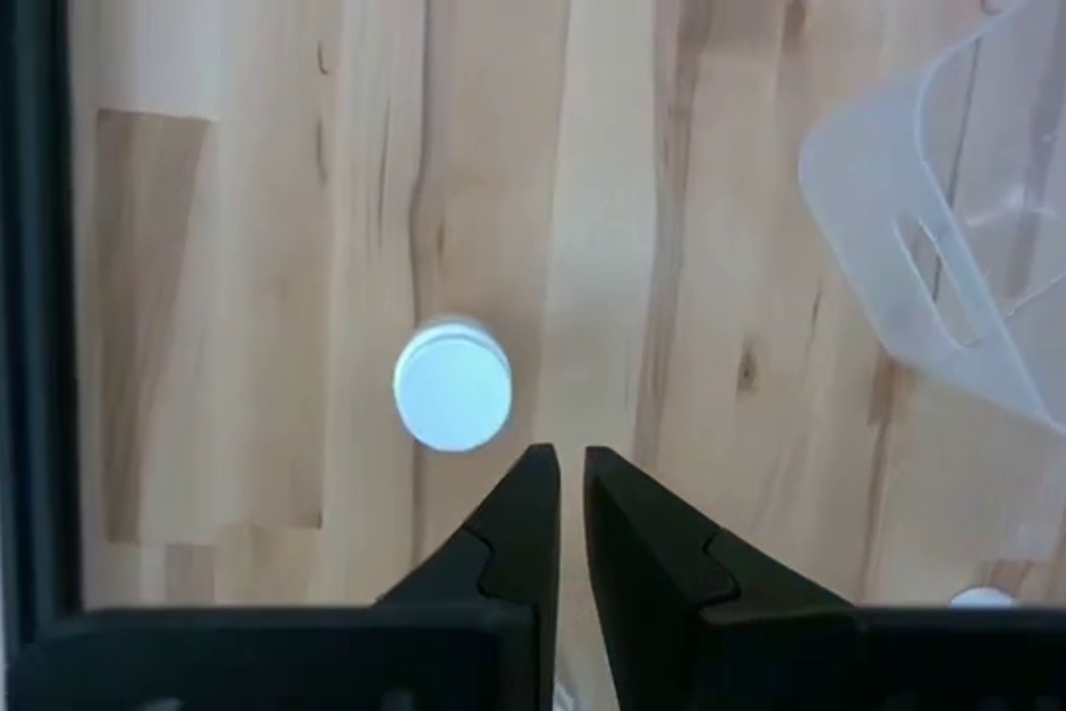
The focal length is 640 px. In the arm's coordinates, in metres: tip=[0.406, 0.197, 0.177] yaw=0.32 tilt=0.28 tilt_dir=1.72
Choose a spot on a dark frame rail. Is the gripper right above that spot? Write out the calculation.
Dark frame rail: at (14, 297)
Going straight down, the gripper lands at: (521, 376)
Offset right in the image ≈ -0.192 m
Offset up in the image ≈ 0.034 m
Image right, in the arm's axes = (cos(yaw), sin(yaw)) = (cos(0.32), sin(0.32)) = (0.949, 0.315)
Image up, in the arm's axes = (-sin(yaw), cos(yaw)) = (-0.315, 0.949)
Move = offset right × image right + offset up × image up = -0.192 × (0.949, 0.315) + 0.034 × (-0.315, 0.949) = (-0.193, -0.028) m
Goal = tip + move = (0.406, 0.197) + (-0.193, -0.028) = (0.213, 0.169) m
Length of the move = √((-0.193)² + (-0.028)²) = 0.195 m
Lined up (within 0.02 m)? 0.195 ≥ 0.02, so no
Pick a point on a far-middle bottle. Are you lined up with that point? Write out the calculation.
Far-middle bottle: at (453, 388)
Going straight down, the gripper lands at: (521, 376)
Offset right in the image ≈ -0.025 m
Offset up in the image ≈ 0.003 m
Image right, in the arm's axes = (cos(yaw), sin(yaw)) = (cos(0.32), sin(0.32)) = (0.949, 0.315)
Image up, in the arm's axes = (-sin(yaw), cos(yaw)) = (-0.315, 0.949)
Move = offset right × image right + offset up × image up = -0.025 × (0.949, 0.315) + 0.003 × (-0.315, 0.949) = (-0.025, -0.005) m
Goal = tip + move = (0.406, 0.197) + (-0.025, -0.005) = (0.381, 0.192) m
Length of the move = √((-0.025)² + (-0.005)²) = 0.025 m
Lined up (within 0.02 m)? 0.025 ≥ 0.02, so no
